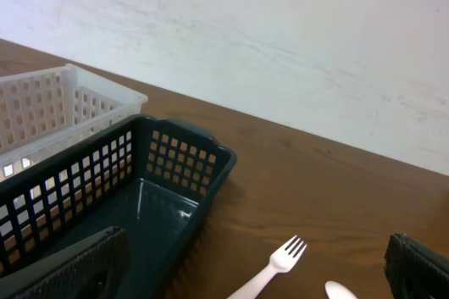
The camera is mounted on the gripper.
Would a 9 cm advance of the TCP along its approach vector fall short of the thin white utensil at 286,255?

yep

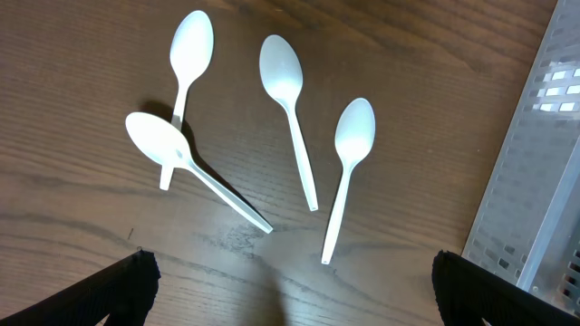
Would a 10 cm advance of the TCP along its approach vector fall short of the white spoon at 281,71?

yep

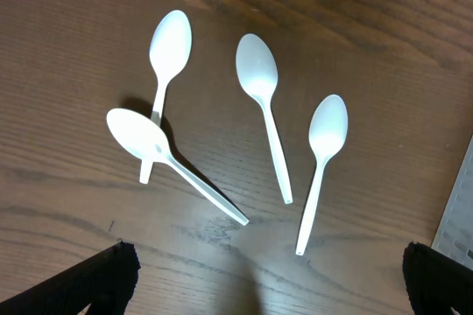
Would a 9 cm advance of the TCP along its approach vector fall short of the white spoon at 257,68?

yep

